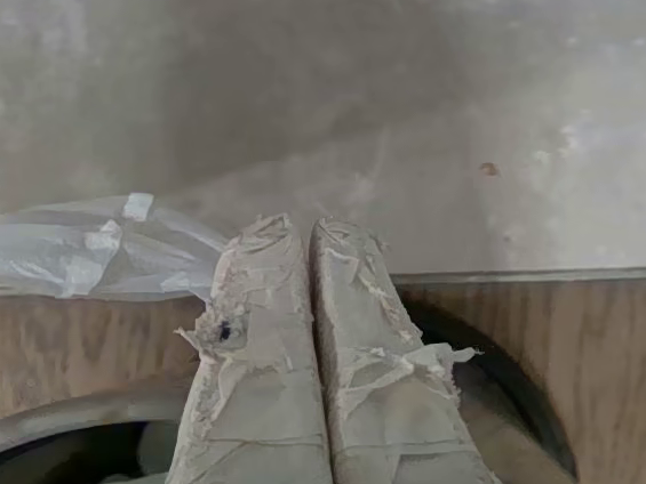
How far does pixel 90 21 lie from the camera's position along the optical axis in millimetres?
451

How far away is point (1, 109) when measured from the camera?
45.2 centimetres

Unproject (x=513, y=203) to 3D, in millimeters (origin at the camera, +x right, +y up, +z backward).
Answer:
(101, 20, -413)

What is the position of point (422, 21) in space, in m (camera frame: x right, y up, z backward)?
(0.053, 0.123, -0.428)

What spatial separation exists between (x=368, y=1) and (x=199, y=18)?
3.93 inches

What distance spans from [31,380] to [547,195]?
0.317m

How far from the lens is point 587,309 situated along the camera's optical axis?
40.1 cm

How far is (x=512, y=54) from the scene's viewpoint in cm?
42.1

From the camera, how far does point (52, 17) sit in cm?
45.5

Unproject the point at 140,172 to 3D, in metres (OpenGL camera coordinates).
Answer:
(-0.111, 0.042, -0.438)

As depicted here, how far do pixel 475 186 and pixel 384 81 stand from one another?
0.255ft

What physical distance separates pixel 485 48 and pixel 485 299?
0.452ft

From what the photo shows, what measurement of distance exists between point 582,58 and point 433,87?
7.8 cm

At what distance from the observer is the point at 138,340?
42.9 centimetres

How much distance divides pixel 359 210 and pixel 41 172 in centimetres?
19.7

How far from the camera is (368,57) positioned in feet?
1.409

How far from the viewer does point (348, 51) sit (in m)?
0.431

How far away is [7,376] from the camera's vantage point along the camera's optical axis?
0.435 m
